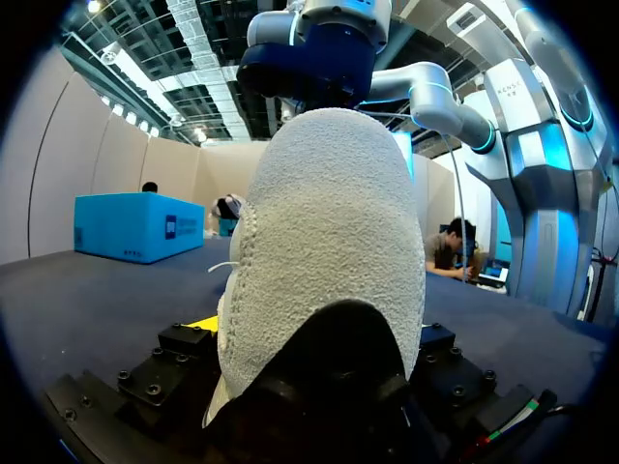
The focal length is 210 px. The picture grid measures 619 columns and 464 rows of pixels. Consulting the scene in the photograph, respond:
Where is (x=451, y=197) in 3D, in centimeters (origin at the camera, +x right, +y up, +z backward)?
(212.5, 58.0, -246.3)

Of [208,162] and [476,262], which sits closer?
[476,262]

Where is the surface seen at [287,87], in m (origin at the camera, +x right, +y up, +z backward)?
(-0.018, 0.135, -0.149)

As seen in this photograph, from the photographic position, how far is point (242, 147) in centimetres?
232.8

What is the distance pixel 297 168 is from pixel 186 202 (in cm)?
54.0

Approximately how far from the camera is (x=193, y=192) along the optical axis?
93.44 inches

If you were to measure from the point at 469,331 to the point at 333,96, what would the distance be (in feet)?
0.869

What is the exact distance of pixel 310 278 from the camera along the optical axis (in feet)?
0.199

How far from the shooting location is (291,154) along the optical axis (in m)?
0.072

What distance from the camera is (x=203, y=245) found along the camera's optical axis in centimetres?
67.9

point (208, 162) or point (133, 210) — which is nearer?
point (133, 210)

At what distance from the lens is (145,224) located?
30.4 centimetres

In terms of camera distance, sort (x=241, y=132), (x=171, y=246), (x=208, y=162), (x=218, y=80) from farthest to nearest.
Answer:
1. (x=241, y=132)
2. (x=218, y=80)
3. (x=208, y=162)
4. (x=171, y=246)

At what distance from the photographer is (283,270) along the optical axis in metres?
0.062

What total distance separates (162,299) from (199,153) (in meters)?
2.770

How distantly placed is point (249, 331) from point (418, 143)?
213.22 inches

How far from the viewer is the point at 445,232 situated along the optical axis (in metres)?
1.520

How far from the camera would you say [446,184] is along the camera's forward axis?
2.417m

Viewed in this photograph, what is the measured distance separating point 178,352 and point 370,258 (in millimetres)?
90

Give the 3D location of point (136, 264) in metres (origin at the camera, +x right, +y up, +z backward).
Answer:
(-0.336, -0.054, -0.294)

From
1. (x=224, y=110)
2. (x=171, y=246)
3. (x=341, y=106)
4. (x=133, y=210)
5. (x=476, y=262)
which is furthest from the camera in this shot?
(x=224, y=110)

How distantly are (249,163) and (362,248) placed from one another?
8.430 ft
